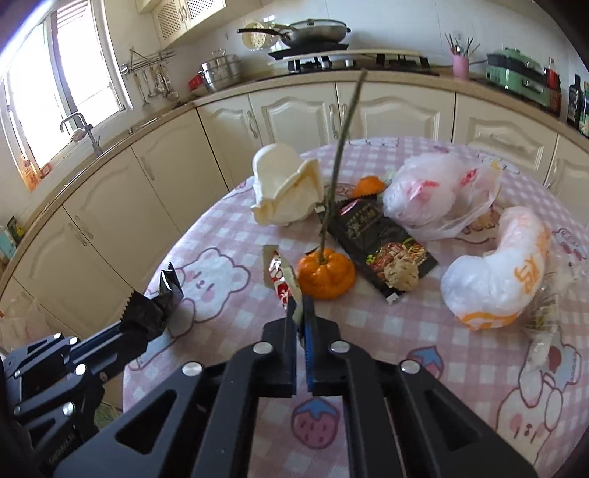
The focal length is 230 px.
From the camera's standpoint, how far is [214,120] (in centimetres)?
102.1

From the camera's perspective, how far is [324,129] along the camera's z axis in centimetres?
78.8

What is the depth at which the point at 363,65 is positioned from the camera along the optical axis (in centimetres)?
65.7

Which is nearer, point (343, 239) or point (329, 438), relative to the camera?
point (329, 438)

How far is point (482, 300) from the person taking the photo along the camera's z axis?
95mm

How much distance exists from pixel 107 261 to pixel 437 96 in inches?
58.38

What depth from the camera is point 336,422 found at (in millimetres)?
93

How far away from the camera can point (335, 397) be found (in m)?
0.104

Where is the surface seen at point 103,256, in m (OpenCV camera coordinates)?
(-0.922, 0.048, 0.787)

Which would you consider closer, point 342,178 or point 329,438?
point 329,438

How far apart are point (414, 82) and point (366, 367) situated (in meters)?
0.757

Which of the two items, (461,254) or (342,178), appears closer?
(461,254)

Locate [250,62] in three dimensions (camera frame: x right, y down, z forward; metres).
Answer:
(-0.319, -1.271, 1.167)

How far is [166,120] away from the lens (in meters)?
0.876

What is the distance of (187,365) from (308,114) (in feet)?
2.945

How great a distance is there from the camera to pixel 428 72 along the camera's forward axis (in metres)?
0.529

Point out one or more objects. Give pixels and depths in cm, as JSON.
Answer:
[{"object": "red-and-white wrapper", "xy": [282, 279], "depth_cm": 13.7}, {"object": "kitchen counter", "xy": [405, 78], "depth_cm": 48.9}, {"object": "dark packet", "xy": [379, 243], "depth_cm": 16.5}]

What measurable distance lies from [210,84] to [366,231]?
156.2 cm
